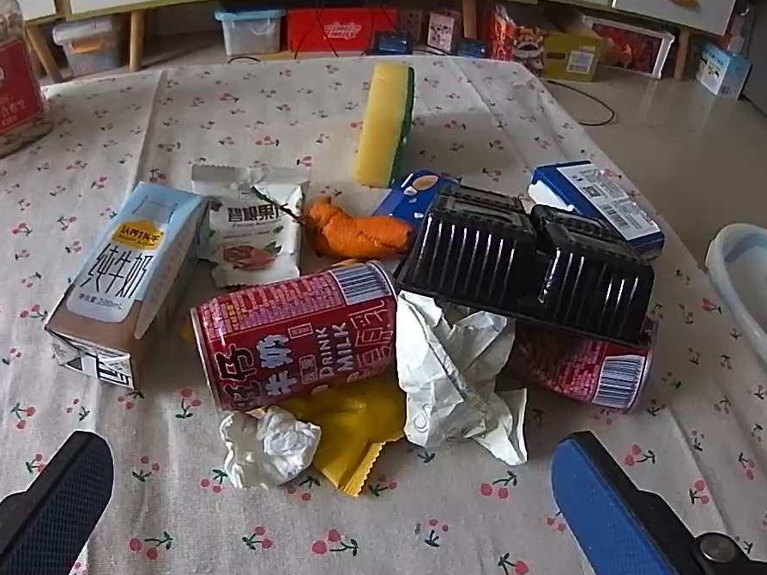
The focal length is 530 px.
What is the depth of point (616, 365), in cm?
21.6
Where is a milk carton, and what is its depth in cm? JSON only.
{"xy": [129, 277], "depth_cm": 24.3}
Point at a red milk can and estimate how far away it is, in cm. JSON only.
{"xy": [299, 335], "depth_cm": 20.4}
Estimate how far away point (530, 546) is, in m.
0.196
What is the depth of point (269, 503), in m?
0.211
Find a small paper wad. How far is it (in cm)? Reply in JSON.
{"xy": [265, 444], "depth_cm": 21.3}
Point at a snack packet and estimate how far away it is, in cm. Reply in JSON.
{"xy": [252, 231], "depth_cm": 31.2}
